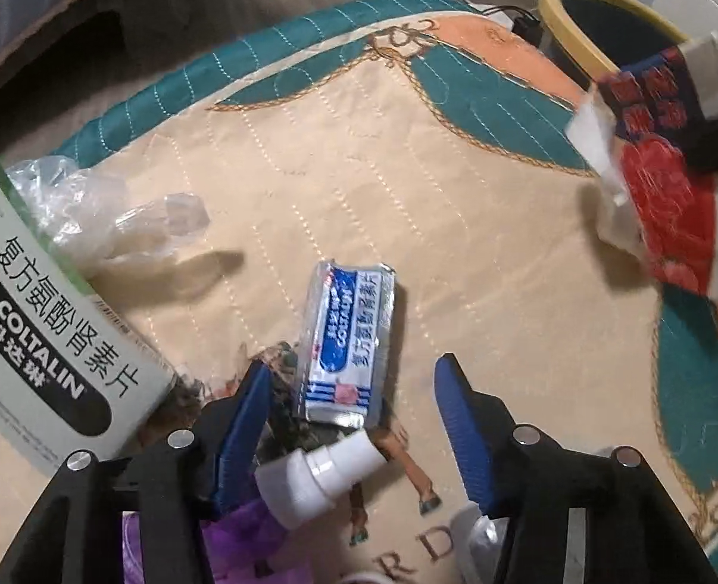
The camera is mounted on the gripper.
What's the camera's distance to pixel (x=378, y=543) in inches? Round it.
4 inches
How far off is pixel (x=478, y=320) from pixel (x=495, y=419) in inches? Round it.
2 inches
Let me check the distance from pixel (x=492, y=150) to pixel (x=597, y=383). Give it in inches. Round it.
4 inches
Which one is closer to the lens, pixel (x=597, y=383) or pixel (x=492, y=150), in this image?
pixel (x=597, y=383)
what depth is pixel (x=495, y=419) at
Give it in inches. Round it.
3 inches
Estimate how far from the lens pixel (x=478, y=320) is. Give it in inches. Round it.
5 inches
Using depth, how far is pixel (x=608, y=220) from pixel (x=378, y=543) in inches? Round it.
6 inches
Distance of pixel (x=474, y=535) from the lens in inches? Round it.
4 inches
